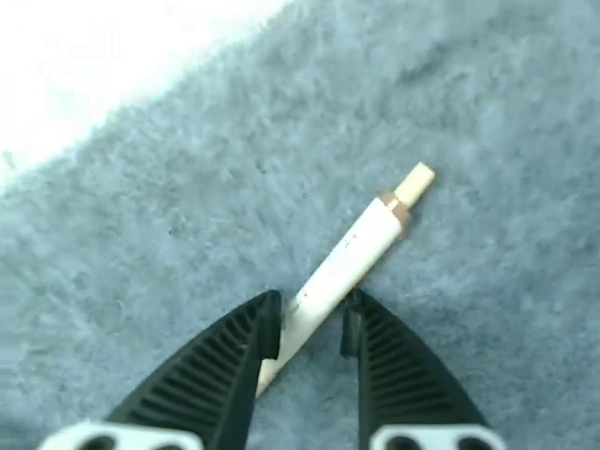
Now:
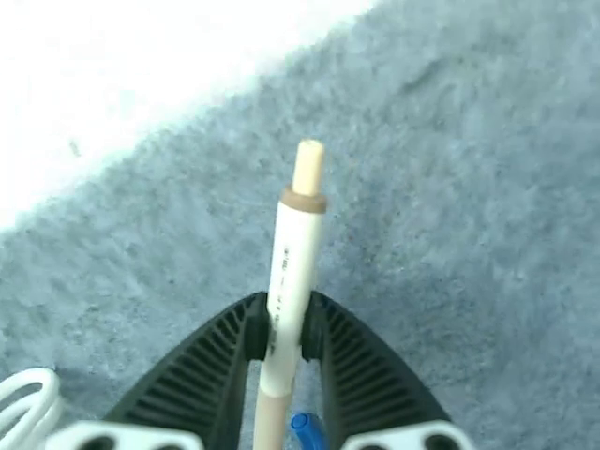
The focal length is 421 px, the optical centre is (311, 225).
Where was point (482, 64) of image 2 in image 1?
[501, 46]
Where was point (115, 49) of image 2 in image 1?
[49, 36]
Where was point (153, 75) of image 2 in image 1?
[95, 66]
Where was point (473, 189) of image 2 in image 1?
[494, 201]
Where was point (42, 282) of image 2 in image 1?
out of view
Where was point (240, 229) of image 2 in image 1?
[209, 252]
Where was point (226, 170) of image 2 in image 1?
[190, 183]
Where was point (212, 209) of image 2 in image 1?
[174, 230]
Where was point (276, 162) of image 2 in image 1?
[250, 172]
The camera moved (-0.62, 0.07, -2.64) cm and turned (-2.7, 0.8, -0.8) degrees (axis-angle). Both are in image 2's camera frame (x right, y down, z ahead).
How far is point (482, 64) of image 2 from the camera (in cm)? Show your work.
In image 1: (501, 46)
Lens distortion: small
Corrected for the turn = (501, 46) rotated by (2.7, -0.8, 0.8) degrees = (501, 26)
Parallax in y = 26 − 64 = -38 px
Pixels from centre = 26 − 225 = -199 px
Depth = (focal length × move down − pixels from centre × move ahead) ÷ parallax = (421 × 0.07 − (-199) × (-2.64)) ÷ (-38) = (29.47 − 525.36) ÷ (-38) = -495.89 ÷ (-38) = 13.0 cm
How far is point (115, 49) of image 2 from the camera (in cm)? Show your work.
In image 1: (49, 36)
Lens distortion: small
Corrected for the turn = (49, 36) rotated by (2.7, -0.8, 0.8) degrees = (37, 6)
Parallax in x = 37 − 115 = -78 px
Pixels from centre = 37 − 311 = -274 px
Depth = (focal length × move right − pixels from centre × move ahead) ÷ parallax = (421 × (-0.62) − (-274) × (-2.64)) ÷ (-78) = (-261.02 − 723.36) ÷ (-78) = -984.38 ÷ (-78) = 12.6 cm
